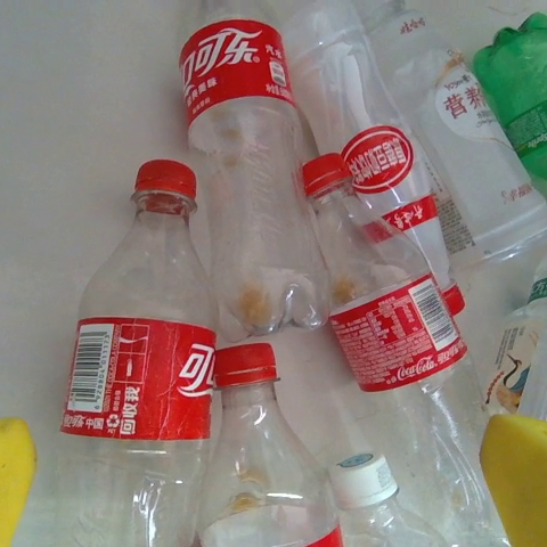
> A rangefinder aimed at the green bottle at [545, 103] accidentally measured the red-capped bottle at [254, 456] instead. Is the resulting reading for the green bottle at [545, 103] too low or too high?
too low
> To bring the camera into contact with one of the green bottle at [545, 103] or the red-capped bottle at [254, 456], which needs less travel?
the red-capped bottle
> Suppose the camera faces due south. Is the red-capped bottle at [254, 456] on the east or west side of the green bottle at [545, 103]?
east
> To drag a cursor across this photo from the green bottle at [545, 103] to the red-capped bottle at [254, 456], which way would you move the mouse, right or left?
left
